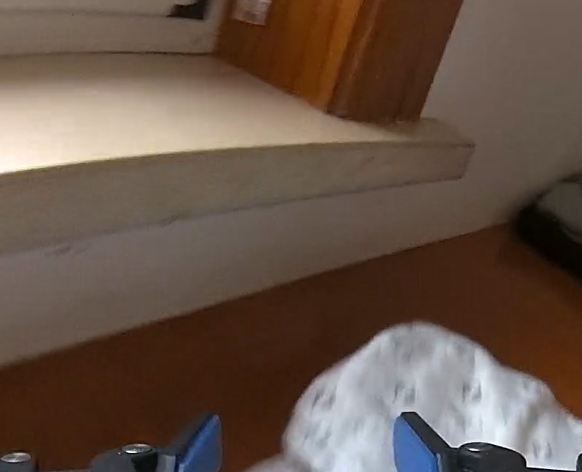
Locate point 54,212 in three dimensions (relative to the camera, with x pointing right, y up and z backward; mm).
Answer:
(-77, 9, -169)

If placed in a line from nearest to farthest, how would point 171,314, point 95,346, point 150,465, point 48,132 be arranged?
point 150,465 → point 48,132 → point 95,346 → point 171,314

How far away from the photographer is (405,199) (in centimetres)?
41.0

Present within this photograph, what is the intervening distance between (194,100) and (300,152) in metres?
0.06

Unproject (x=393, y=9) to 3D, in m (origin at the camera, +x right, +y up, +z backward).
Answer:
(0.052, 0.120, -0.272)

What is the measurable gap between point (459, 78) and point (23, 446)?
0.35 meters

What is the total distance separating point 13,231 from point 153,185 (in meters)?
0.05

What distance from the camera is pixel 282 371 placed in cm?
28.4

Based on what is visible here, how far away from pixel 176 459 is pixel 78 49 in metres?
0.26

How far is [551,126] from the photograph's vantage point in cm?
53.9

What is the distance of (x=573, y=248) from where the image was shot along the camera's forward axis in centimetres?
52.8

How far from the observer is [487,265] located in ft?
1.55

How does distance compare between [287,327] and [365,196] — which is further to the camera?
[365,196]

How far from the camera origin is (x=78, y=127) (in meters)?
0.19

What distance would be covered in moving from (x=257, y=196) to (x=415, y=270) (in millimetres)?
225

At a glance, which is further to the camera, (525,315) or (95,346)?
(525,315)

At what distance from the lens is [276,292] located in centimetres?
34.6

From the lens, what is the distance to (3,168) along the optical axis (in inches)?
6.04

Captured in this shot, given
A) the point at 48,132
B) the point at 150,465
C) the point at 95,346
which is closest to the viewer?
the point at 150,465

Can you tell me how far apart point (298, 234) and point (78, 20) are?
187 millimetres

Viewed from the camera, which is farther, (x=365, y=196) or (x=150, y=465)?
(x=365, y=196)

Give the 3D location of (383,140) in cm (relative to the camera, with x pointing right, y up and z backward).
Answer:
(4.7, 5.0, -28.0)

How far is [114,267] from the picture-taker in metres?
0.26
